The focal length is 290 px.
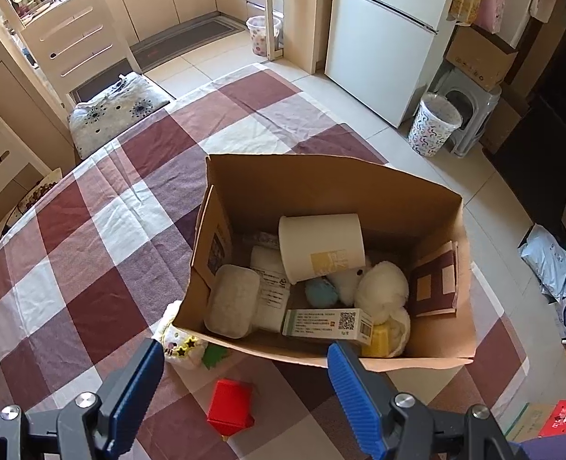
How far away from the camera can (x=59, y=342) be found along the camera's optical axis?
29.4 centimetres

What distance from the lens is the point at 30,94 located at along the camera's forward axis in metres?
0.632

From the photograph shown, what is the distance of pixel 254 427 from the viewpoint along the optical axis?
0.276 m

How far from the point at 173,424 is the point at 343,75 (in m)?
1.731

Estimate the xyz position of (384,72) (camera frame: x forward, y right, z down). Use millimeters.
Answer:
(1227, 535, -812)

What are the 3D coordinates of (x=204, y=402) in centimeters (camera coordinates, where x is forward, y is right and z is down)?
(28.5, -8.9, 20.6)

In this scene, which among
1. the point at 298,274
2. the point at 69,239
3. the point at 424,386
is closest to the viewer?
the point at 298,274

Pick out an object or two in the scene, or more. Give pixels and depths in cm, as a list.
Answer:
- cardboard box (426,205): 25.0 cm
- small plush toy (181,344): 28.2 cm
- checked tablecloth (74,270): 34.0 cm
- red block (230,407): 24.3 cm

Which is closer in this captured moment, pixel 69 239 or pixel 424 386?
pixel 424 386

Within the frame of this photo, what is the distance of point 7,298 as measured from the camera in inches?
12.21

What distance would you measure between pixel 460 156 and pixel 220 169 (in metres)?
1.665

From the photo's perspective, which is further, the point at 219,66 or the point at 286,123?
the point at 219,66

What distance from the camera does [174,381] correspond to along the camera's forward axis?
293 millimetres

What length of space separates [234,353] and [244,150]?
0.969 ft

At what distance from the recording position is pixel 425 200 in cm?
24.4

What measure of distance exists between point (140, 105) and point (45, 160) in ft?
1.503

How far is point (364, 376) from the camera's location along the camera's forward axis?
0.279 feet

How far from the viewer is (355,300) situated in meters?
0.294
